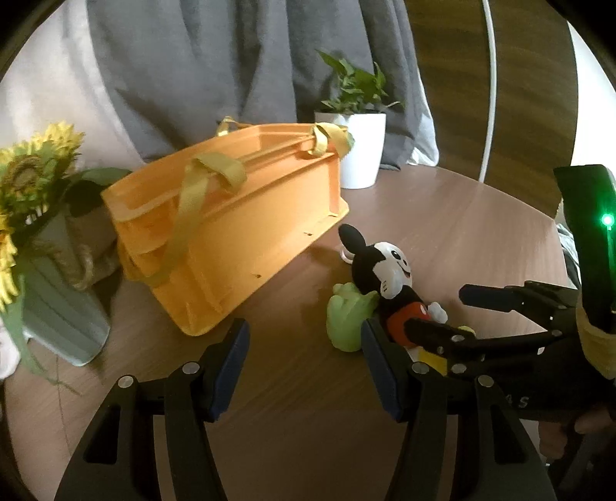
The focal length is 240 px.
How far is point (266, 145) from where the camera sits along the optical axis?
36.5cm

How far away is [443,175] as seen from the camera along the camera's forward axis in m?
0.512

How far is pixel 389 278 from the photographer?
19.2 cm

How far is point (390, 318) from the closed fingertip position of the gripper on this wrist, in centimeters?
9.0

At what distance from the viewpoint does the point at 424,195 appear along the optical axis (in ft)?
1.382

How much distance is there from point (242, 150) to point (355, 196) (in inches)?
8.56

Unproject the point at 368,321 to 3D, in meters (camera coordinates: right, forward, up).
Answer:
(0.030, 0.107, -0.028)

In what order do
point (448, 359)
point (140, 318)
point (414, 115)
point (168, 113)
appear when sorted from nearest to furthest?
point (448, 359) → point (140, 318) → point (168, 113) → point (414, 115)

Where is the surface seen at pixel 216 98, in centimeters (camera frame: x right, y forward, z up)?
(-15.2, 31.5, 28.0)

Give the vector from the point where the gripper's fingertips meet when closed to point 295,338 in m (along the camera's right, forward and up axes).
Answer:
(-0.008, 0.079, -0.036)

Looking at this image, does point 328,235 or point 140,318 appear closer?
point 140,318

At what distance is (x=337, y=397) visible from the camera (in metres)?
0.164

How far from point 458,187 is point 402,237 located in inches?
11.81

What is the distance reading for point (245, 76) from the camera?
0.318 meters

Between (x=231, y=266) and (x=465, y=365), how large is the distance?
8.15 inches

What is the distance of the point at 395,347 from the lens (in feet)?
0.289

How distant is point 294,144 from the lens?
21.5cm

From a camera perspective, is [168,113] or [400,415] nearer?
[400,415]

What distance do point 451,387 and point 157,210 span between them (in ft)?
0.605

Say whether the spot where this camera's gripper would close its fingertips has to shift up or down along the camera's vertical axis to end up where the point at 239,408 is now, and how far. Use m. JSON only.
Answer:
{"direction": "down", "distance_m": 0.084}

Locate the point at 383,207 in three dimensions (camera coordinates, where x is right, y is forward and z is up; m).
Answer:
(0.134, 0.383, 0.093)

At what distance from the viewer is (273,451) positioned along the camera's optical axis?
0.435ft

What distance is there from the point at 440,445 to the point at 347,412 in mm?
131

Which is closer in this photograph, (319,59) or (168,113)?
(168,113)

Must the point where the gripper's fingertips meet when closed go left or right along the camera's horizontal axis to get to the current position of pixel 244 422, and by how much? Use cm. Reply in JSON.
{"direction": "left", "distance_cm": 4.8}

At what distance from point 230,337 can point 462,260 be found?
30.1 centimetres

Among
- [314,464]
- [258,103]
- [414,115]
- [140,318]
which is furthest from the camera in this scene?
[414,115]
